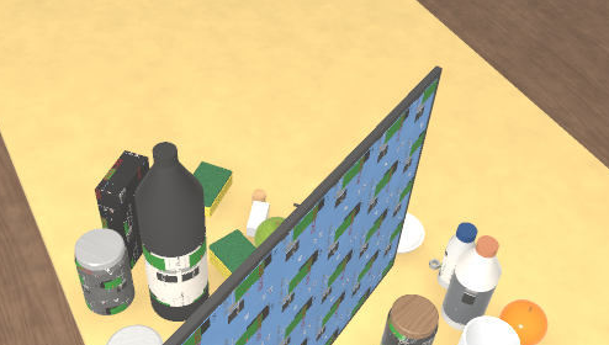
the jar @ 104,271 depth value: 99.8 centimetres
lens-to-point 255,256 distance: 60.0 centimetres
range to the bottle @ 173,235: 93.2 centimetres
